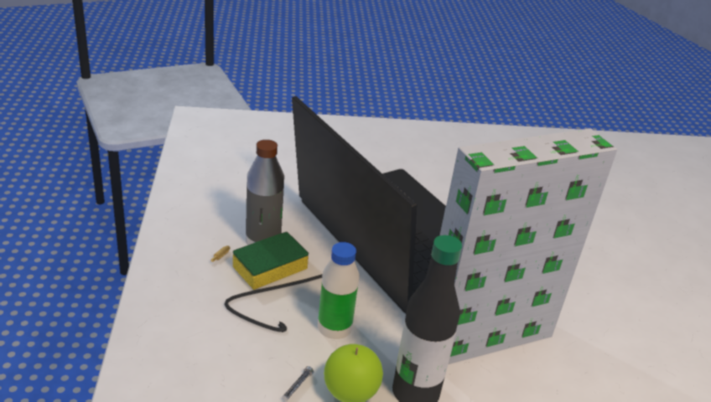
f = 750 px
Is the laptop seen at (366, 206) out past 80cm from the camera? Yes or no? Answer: Yes
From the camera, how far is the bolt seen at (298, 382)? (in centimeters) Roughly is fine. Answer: Measured from the camera, the bolt seen at (298, 382) is 91cm away.
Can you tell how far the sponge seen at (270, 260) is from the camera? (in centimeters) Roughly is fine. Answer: The depth of the sponge seen at (270, 260) is 105cm.
